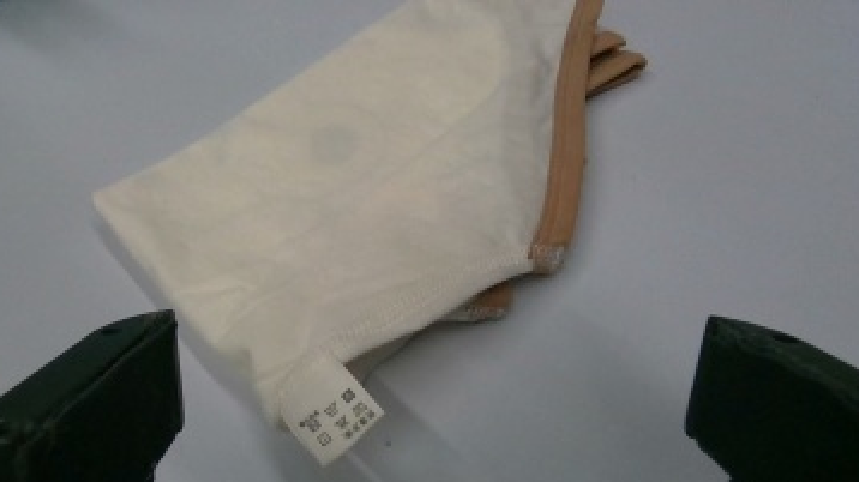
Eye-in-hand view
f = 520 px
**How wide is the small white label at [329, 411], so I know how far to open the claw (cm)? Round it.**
2 centimetres.

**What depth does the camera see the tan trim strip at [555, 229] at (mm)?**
169 millimetres.

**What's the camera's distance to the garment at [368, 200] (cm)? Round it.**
19 centimetres.

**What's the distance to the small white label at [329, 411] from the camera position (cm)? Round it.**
13 centimetres.

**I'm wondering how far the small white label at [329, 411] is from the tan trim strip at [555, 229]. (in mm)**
95 millimetres.

